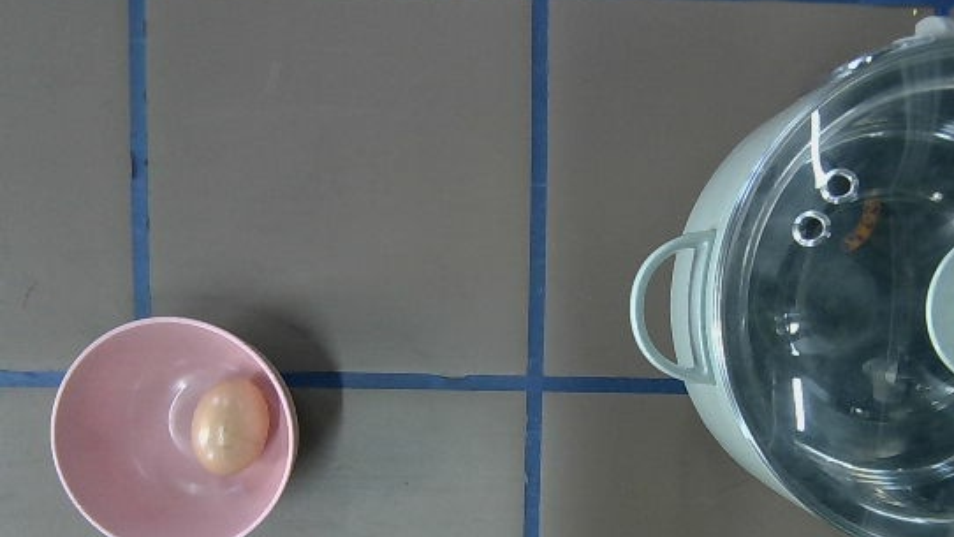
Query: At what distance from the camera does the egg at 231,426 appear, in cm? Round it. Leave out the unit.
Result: 47
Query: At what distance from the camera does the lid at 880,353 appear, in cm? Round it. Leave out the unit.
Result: 46
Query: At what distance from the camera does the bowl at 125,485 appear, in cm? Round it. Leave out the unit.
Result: 48
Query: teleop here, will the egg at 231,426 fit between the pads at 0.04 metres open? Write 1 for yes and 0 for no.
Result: 0
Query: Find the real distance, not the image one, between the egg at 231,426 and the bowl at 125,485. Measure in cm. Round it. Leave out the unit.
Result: 7
